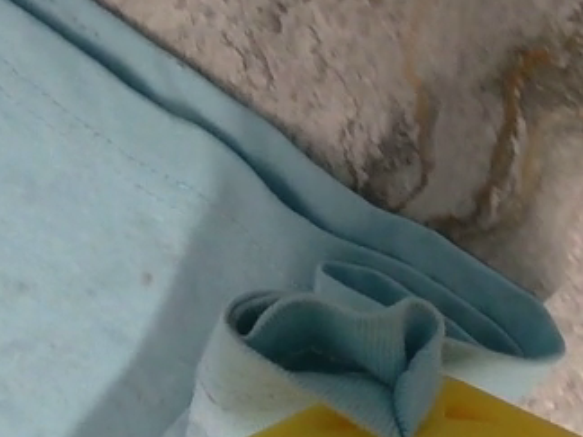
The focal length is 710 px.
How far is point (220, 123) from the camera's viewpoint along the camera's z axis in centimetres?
13.0

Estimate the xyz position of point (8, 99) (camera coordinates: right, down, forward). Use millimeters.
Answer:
(-56, -24, 147)

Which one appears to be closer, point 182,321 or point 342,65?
point 342,65

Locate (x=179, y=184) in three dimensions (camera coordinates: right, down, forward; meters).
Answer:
(-0.021, -0.007, 0.140)

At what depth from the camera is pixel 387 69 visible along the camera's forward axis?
113 mm

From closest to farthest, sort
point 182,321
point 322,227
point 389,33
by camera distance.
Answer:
point 389,33
point 322,227
point 182,321

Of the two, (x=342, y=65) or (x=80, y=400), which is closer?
(x=342, y=65)

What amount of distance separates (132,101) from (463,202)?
6.4cm

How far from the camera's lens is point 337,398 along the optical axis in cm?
8.0

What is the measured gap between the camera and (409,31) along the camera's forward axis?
0.109 m

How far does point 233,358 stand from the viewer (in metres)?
0.087

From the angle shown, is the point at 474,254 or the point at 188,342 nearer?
the point at 474,254

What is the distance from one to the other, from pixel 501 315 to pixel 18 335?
0.388 ft

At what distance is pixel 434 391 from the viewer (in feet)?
0.266

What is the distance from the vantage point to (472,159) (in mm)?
114

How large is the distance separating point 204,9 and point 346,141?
0.033 metres

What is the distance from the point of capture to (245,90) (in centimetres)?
12.6

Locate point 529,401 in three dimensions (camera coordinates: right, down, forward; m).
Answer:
(0.045, 0.035, 0.132)

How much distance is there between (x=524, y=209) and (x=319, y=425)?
5.4 centimetres

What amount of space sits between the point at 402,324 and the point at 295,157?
5.0 cm

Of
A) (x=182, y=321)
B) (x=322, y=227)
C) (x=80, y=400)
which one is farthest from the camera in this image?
(x=80, y=400)

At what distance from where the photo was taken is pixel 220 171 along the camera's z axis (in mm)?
135

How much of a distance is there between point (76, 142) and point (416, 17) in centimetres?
7.5
